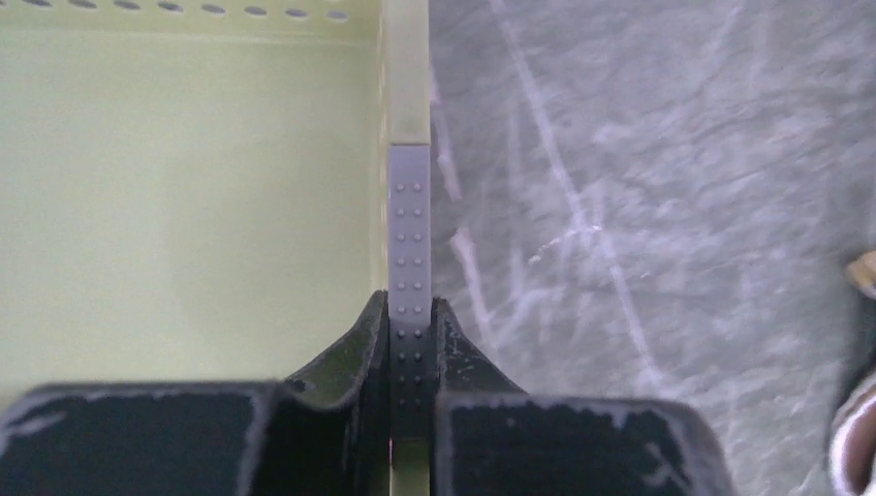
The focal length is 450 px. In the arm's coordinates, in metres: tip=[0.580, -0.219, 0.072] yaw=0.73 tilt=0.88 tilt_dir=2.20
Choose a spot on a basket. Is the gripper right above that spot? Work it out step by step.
Basket: at (205, 119)
Going straight down, the gripper lands at: (409, 287)
Error right in the image ≈ -0.088 m
Error up in the image ≈ 0.071 m
Image right, in the arm's axes = (cos(yaw), sin(yaw)) = (cos(0.73), sin(0.73)) = (0.745, 0.667)
Image up, in the arm's axes = (-sin(yaw), cos(yaw)) = (-0.667, 0.745)
Move = error right * image right + error up * image up = -0.088 * (0.745, 0.667) + 0.071 * (-0.667, 0.745) = (-0.113, -0.006) m
Goal = tip + move = (0.580, -0.219) + (-0.113, -0.006) = (0.467, -0.225) m
Distance to move = sqrt((-0.113)^2 + (-0.006)^2) = 0.113 m
Lined up (within 0.02 m)? 0.113 >= 0.02, so no
